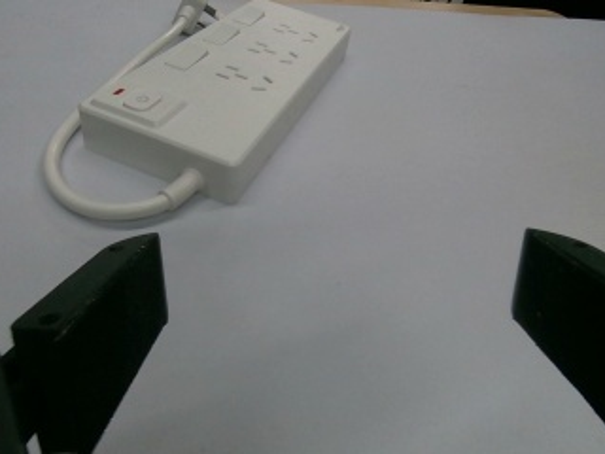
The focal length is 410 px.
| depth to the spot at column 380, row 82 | 0.33m |
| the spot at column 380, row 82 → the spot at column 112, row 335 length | 0.31m |
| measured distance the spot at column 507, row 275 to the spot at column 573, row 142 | 0.18m |
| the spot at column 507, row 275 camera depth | 0.20m |
